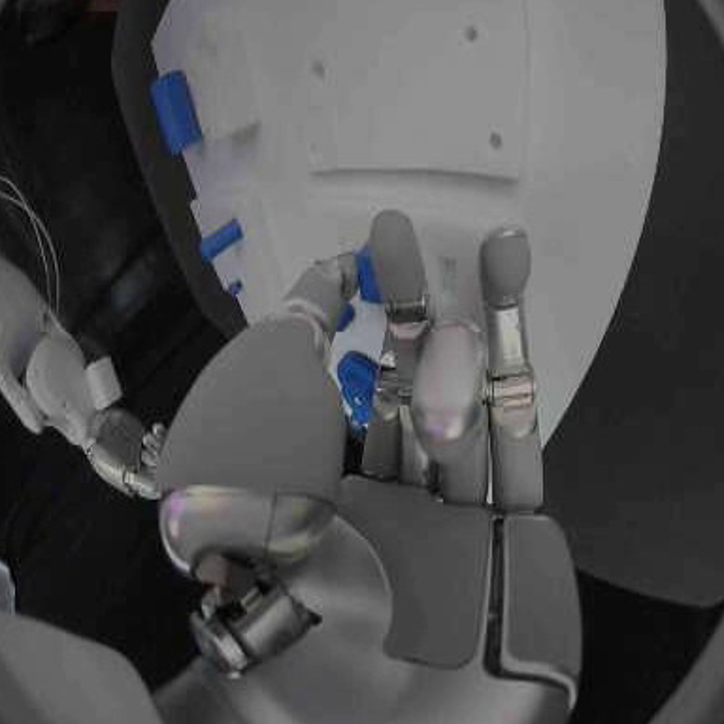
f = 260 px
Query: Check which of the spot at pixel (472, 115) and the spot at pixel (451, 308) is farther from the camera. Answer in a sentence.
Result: In this photo, of the spot at pixel (472, 115) and the spot at pixel (451, 308), the more distant one is the spot at pixel (451, 308).
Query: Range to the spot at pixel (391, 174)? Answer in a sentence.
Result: From where the picture was taken, the spot at pixel (391, 174) is about 4.2 in away.
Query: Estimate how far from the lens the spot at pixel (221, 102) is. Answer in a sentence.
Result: Seen from the camera, the spot at pixel (221, 102) lies at a depth of 4.2 in.
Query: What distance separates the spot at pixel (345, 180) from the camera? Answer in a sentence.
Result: The camera's distance to the spot at pixel (345, 180) comes out to 4.8 in.
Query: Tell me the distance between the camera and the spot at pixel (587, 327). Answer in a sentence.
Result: In this image, the depth of the spot at pixel (587, 327) is roughly 3.5 in.
